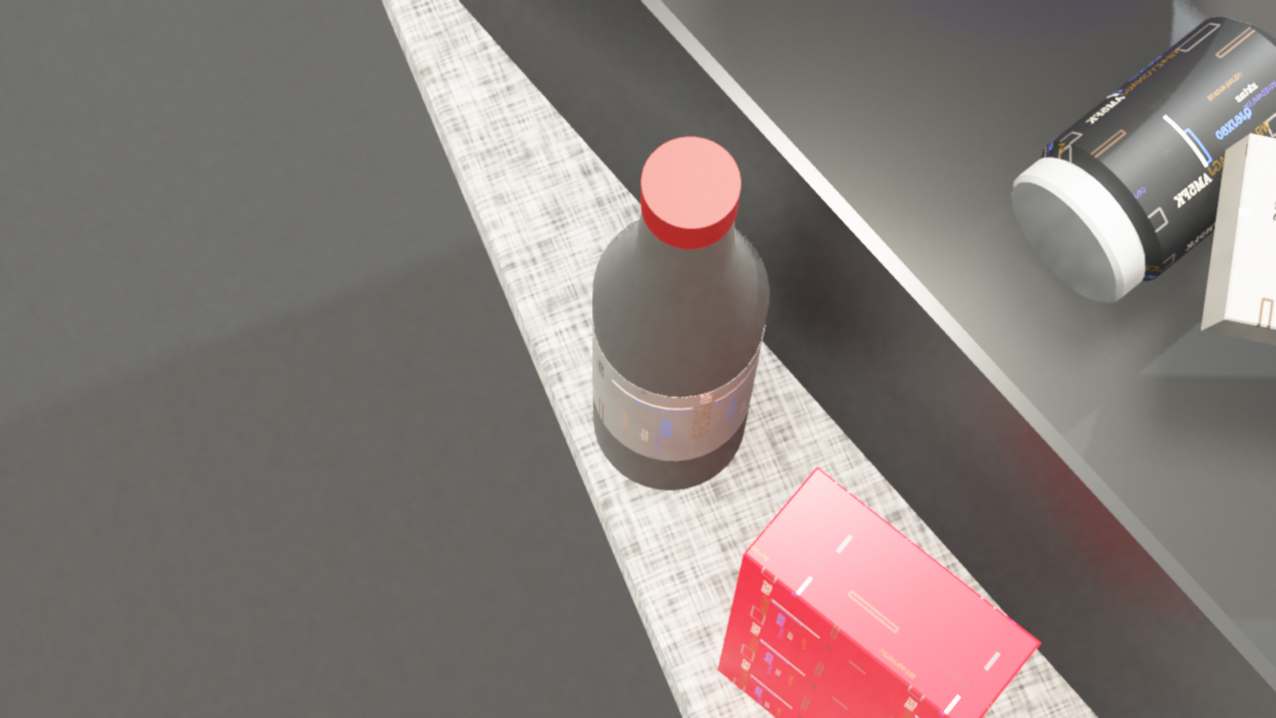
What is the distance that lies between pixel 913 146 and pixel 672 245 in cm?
26.9

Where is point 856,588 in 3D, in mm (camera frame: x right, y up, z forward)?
(68, -71, 756)

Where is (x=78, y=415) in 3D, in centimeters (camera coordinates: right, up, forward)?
(-39.5, -4.0, 172.6)

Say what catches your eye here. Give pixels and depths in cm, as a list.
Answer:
- bottle [678,323]: 79.5 cm

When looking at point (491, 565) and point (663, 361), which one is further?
point (491, 565)

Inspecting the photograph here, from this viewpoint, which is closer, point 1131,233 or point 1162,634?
point 1162,634

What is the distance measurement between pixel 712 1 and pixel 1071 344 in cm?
20.5

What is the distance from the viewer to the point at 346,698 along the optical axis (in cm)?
166.3

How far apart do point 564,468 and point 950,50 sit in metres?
0.762

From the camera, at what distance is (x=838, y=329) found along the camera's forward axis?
0.878m

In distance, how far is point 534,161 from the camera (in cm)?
99.2

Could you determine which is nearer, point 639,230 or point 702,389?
point 639,230

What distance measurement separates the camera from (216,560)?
1693 millimetres

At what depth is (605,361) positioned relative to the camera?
2.771 ft

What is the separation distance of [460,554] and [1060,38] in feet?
2.610

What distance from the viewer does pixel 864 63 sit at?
1005mm

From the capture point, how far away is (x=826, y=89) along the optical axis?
3.284ft

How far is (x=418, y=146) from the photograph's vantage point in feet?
5.901
